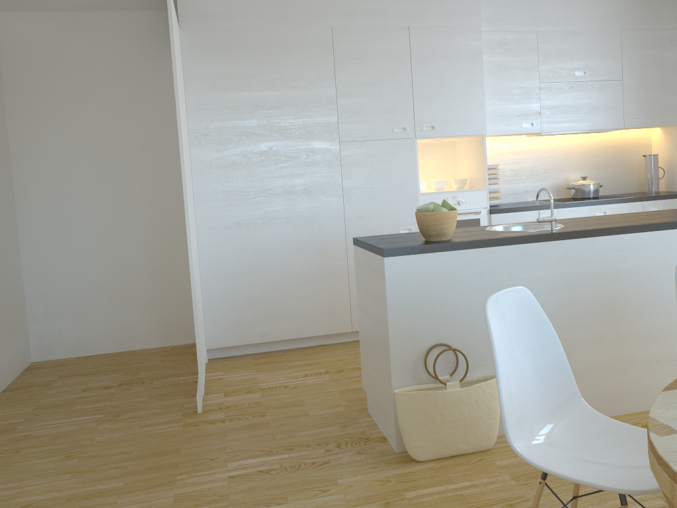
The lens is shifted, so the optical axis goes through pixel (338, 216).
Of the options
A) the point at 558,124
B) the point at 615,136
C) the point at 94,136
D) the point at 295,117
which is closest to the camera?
the point at 295,117

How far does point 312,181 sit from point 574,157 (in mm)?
2663

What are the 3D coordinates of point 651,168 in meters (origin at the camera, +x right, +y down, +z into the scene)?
(2.88, -0.45, 5.39)

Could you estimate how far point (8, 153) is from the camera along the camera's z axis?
4465 mm

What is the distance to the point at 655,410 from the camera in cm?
129

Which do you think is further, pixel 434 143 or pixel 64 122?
pixel 434 143

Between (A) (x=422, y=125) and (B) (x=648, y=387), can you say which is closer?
(B) (x=648, y=387)

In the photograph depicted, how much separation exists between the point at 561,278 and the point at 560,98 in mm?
2648

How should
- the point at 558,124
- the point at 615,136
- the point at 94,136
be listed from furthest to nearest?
the point at 615,136 → the point at 558,124 → the point at 94,136

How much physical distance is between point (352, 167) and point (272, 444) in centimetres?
220

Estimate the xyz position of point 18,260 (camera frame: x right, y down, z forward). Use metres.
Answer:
(-2.45, 0.33, 4.48)

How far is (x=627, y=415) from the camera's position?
294cm

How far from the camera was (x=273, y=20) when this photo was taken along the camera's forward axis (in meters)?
4.26

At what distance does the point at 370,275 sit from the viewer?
2911mm

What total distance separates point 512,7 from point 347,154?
192 centimetres

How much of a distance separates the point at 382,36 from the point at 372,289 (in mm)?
2320

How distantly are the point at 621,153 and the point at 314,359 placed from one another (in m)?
3.58

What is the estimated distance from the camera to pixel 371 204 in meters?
4.48

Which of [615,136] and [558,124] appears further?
[615,136]

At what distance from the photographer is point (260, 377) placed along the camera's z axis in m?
3.88

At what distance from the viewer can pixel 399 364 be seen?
269cm

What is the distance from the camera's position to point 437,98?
14.9 feet

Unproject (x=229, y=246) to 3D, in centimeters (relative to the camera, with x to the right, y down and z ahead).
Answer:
(-80, 21, 427)
